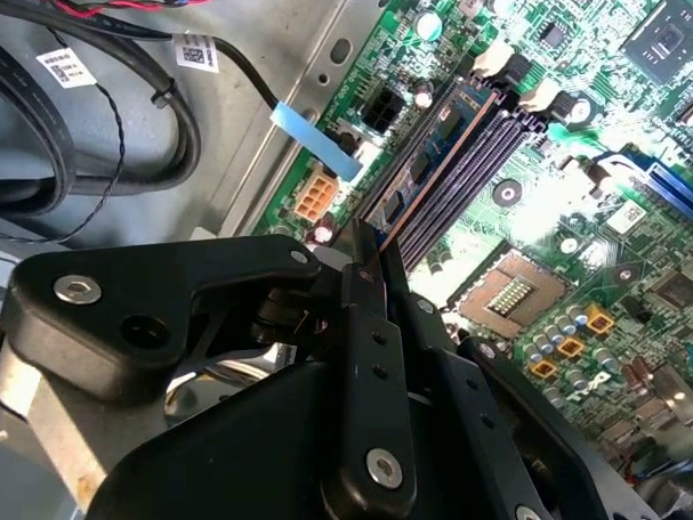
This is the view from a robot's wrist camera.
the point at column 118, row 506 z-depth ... 2 inches
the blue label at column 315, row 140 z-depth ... 6 inches
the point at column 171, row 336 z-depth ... 3 inches
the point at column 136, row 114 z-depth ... 7 inches
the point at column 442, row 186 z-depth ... 7 inches
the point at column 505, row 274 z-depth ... 8 inches
